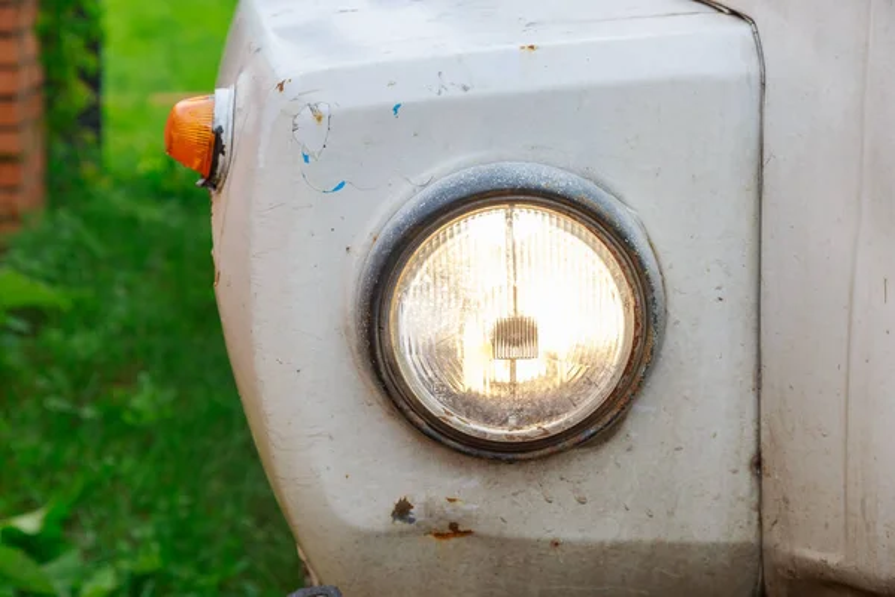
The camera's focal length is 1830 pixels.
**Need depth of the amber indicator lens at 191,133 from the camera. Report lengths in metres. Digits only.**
1.34

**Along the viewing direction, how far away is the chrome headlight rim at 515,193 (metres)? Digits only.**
1.23

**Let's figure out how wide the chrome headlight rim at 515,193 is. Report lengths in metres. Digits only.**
0.20

